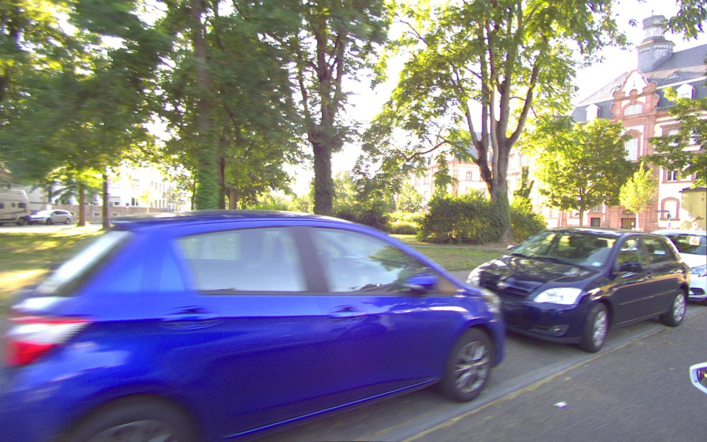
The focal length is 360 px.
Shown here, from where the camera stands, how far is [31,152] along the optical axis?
5.48 meters

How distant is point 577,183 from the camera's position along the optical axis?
32091 mm

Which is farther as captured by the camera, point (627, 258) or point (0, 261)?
point (0, 261)

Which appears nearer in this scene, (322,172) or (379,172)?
(322,172)

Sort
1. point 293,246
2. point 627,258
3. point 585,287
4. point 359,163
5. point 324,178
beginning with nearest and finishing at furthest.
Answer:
1. point 293,246
2. point 585,287
3. point 627,258
4. point 324,178
5. point 359,163

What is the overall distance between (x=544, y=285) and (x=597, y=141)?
3427 centimetres

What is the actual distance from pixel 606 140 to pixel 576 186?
490 cm

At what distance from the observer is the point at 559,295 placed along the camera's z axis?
434cm

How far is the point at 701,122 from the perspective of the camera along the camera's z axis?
14164 millimetres

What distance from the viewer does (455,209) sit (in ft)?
63.8

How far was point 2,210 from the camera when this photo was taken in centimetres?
3035

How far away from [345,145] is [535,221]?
13390mm

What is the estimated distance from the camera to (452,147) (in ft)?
64.5

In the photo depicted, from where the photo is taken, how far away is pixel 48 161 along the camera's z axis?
5761 millimetres

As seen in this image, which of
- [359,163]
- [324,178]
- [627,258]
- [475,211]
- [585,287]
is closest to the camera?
[585,287]

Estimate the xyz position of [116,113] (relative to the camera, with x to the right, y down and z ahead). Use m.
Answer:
(-4.59, -2.01, 6.92)

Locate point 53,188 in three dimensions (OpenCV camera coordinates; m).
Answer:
(-10.87, -1.22, 13.03)

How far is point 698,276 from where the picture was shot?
726 centimetres

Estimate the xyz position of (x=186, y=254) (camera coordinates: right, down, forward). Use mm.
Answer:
(-944, 164, 2017)

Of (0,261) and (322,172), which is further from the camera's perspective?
(322,172)

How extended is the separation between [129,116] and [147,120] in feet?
5.85

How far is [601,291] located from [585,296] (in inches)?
15.7

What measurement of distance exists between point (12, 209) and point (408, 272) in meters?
41.4
